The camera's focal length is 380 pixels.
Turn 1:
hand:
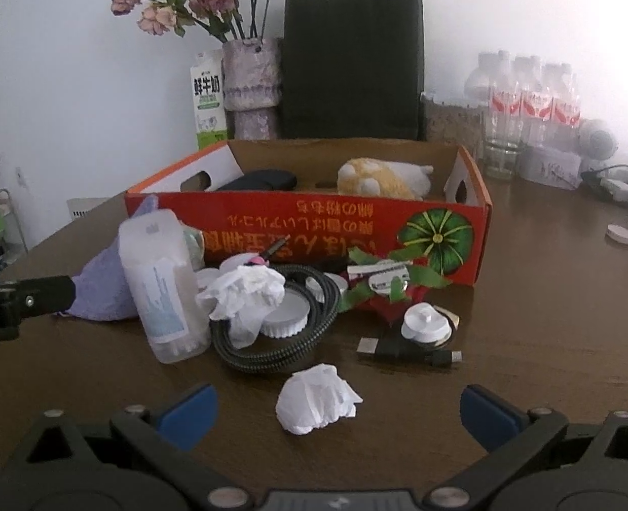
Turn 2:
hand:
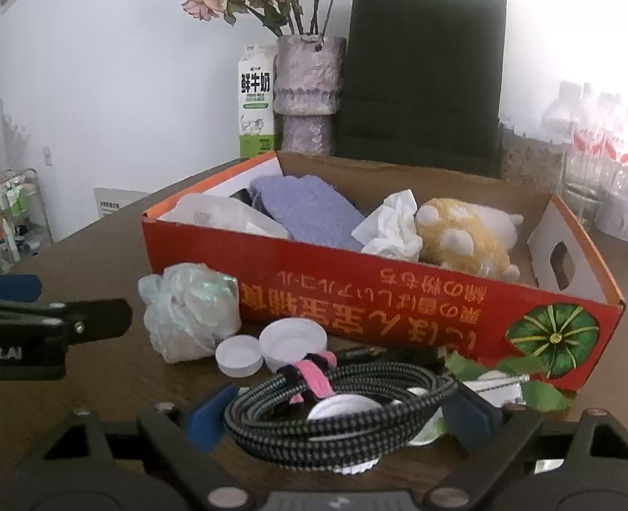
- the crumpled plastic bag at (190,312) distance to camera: 21 centimetres
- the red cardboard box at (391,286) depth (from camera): 21 centimetres
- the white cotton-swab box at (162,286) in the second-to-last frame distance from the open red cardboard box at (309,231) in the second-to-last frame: 13 centimetres
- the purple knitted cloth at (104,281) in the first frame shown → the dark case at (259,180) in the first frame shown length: 23 centimetres
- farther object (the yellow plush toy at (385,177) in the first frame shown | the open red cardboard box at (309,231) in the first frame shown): the yellow plush toy
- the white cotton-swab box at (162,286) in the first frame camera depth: 21 centimetres
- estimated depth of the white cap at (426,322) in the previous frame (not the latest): 22 centimetres
